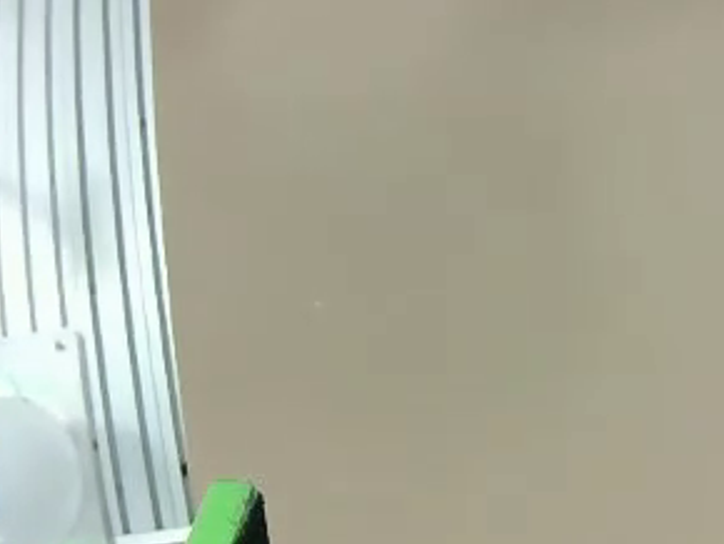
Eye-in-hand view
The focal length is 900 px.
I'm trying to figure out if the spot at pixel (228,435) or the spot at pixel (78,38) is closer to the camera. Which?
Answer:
The spot at pixel (228,435).
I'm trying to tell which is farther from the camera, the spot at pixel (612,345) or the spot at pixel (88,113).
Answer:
The spot at pixel (88,113) sits farther back.
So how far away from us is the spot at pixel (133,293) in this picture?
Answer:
77.7 cm, roughly.
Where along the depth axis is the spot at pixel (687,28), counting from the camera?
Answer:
64.8 cm or so.
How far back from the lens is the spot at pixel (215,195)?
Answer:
Close to 64.3 cm.
